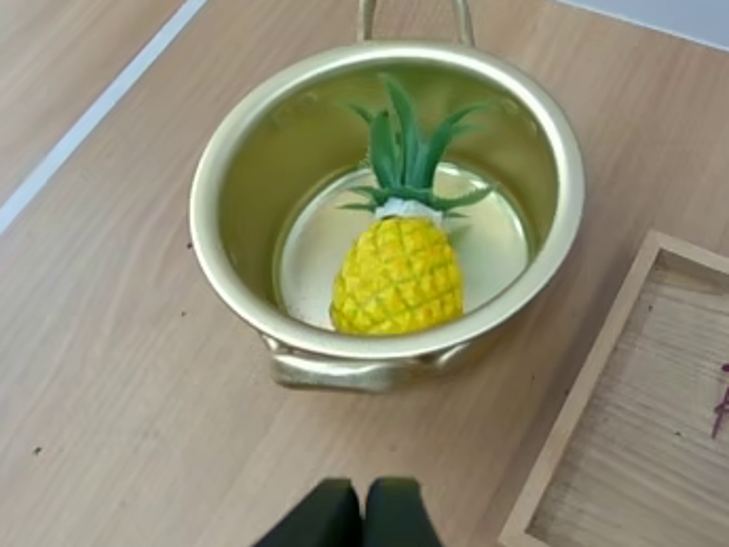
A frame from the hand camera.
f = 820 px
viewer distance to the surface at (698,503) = 0.32 m
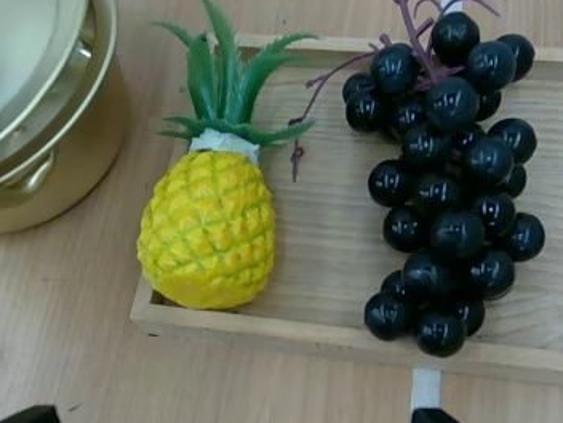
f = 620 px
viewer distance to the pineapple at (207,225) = 0.24 m
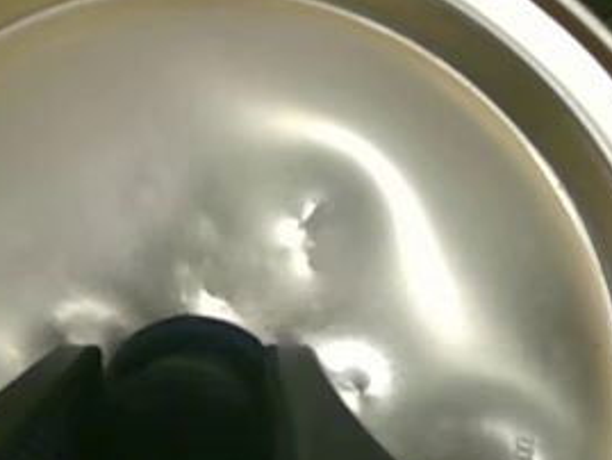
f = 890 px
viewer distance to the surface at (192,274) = 0.14 m
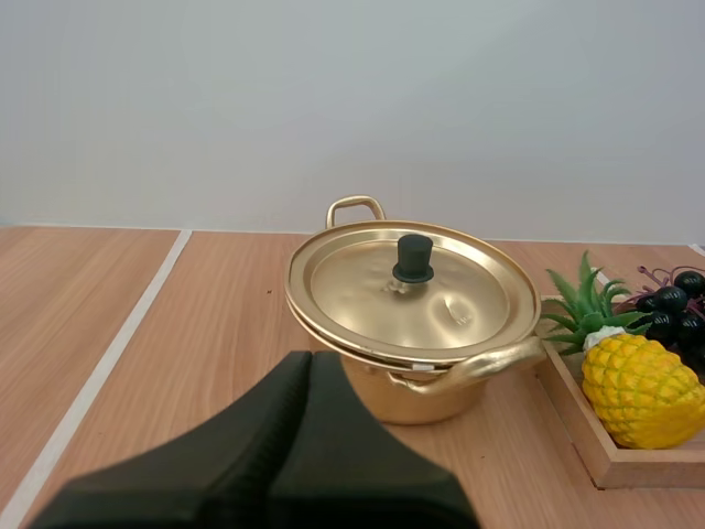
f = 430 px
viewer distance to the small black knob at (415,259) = 0.27 m
